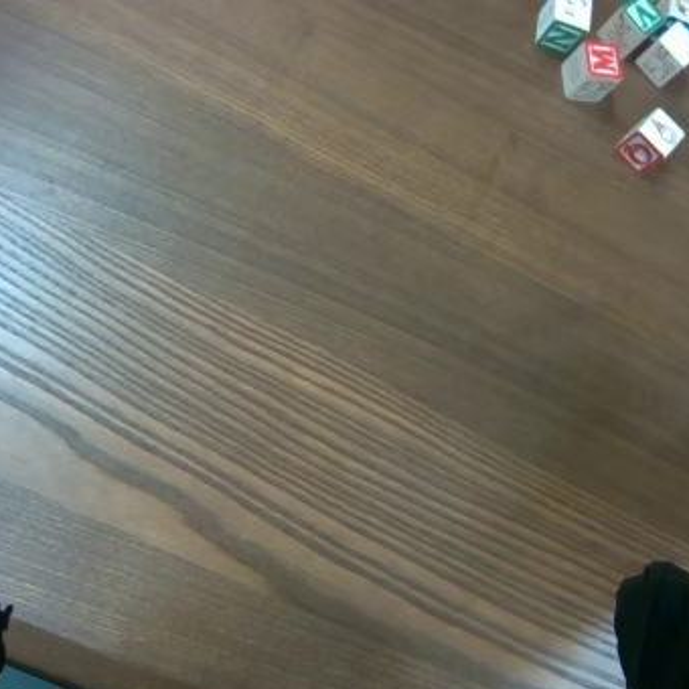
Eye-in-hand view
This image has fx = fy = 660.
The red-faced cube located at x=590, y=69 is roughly 0.043 m across.
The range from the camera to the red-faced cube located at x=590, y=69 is 0.482 m.
